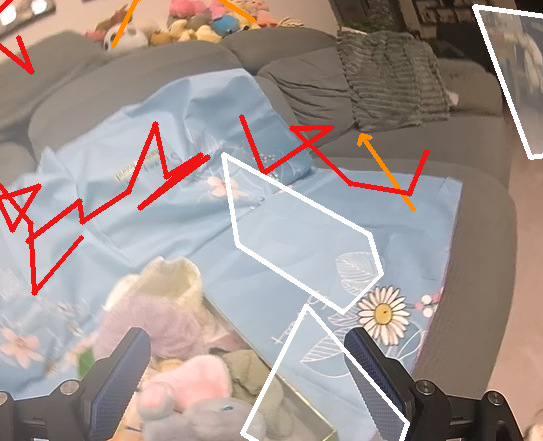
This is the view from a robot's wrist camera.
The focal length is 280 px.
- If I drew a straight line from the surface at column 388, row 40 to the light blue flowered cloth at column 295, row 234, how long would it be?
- That's roughly 101.8 cm.
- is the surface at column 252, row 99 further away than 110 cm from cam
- no
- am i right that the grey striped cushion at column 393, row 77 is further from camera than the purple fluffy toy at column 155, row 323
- yes
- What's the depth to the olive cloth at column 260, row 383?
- The olive cloth at column 260, row 383 sits about 19.9 cm away.
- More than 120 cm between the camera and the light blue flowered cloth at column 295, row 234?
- no
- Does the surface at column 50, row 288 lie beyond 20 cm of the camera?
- yes
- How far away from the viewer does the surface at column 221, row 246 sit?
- Maybe 54.3 cm.
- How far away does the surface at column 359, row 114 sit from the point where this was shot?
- That's 96.2 cm.
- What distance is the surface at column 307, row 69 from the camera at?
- Estimated at 89.3 cm.
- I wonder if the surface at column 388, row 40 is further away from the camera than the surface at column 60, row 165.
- yes
